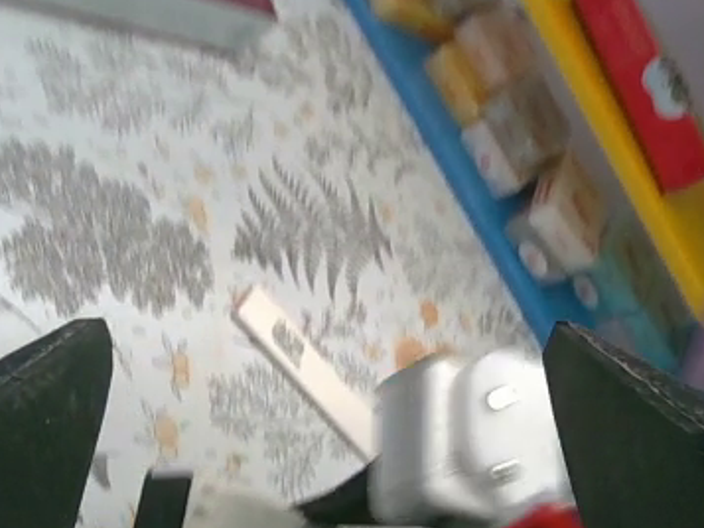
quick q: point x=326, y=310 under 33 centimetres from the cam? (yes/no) no
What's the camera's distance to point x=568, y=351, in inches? ~5 inches
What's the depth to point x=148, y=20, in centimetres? ~45 centimetres
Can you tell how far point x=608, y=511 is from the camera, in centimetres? ~12 centimetres
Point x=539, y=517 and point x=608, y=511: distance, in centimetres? ~7 centimetres
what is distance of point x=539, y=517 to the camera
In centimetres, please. ~18 centimetres
